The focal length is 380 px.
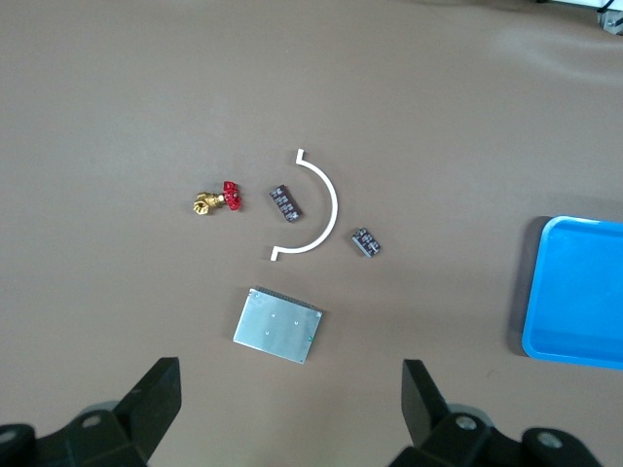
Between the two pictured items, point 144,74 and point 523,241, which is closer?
point 144,74

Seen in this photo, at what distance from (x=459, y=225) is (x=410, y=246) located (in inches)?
3.89

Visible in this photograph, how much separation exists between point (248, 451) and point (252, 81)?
677 mm

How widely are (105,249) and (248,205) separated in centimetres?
26.7

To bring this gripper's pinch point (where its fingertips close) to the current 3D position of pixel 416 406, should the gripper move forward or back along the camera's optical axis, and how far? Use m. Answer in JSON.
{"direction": "back", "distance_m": 0.035}

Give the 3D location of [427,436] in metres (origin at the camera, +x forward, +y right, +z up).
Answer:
(0.112, 0.034, -0.060)

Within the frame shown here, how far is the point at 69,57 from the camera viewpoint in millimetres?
641

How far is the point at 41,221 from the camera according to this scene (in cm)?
66.0

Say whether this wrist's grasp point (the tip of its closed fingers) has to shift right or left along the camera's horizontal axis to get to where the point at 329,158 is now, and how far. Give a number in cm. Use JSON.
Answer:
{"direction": "right", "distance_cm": 3.7}

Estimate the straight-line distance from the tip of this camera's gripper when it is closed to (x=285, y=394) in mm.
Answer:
583

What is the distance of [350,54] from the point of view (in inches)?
25.81

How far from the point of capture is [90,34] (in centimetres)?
63.9

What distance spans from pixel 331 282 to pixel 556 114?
1.665 feet

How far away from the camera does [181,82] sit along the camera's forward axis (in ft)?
2.131

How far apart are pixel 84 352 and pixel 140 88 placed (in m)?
0.484

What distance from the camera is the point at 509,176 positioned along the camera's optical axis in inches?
26.82

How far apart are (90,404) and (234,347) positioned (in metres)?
0.286

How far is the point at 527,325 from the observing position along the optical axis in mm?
668

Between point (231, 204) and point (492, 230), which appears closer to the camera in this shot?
point (231, 204)

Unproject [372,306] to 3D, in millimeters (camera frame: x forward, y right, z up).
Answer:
(691, 106, -127)

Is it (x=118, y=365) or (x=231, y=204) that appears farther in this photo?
(x=118, y=365)

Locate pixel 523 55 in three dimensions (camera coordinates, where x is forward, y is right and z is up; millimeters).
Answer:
(666, 371, 324)

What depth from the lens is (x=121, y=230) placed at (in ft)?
2.185

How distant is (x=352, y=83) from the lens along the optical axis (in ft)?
2.163

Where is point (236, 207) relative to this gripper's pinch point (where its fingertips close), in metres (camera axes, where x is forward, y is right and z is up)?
(0.474, -0.122, 0.113)
